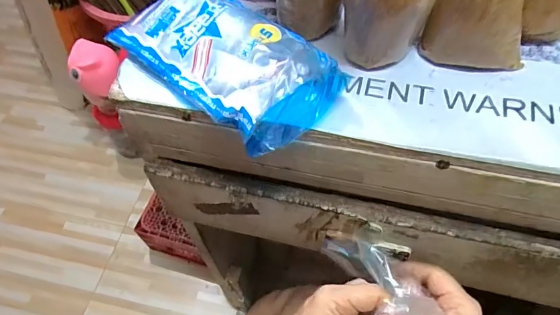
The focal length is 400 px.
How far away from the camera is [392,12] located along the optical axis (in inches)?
11.64

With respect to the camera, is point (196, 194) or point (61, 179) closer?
point (196, 194)

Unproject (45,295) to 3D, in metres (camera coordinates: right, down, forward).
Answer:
(-0.618, 0.364, 1.003)

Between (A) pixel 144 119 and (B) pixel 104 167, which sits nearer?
(A) pixel 144 119

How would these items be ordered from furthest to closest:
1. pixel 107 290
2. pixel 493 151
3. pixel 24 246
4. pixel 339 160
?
pixel 24 246, pixel 107 290, pixel 339 160, pixel 493 151

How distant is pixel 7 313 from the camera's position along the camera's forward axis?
0.97 metres

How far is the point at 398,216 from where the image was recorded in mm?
366

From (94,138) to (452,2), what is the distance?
1.18 m

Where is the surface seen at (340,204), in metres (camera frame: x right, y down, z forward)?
(0.057, 0.046, 0.376)

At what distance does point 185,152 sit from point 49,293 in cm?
89.2

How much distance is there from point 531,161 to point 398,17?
142mm

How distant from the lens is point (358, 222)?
379 mm

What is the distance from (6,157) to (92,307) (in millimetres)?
613

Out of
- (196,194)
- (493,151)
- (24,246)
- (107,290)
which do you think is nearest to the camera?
(493,151)

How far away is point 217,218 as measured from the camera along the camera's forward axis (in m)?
0.45

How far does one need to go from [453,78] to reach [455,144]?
2.62 inches

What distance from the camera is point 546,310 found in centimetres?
76.8

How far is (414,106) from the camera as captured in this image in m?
0.32

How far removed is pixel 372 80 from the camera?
1.121 ft

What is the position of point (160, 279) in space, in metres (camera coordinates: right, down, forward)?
(-0.320, 0.329, 1.025)

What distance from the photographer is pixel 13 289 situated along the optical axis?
1021 mm

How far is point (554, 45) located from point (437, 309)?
246mm

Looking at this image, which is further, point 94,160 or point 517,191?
point 94,160
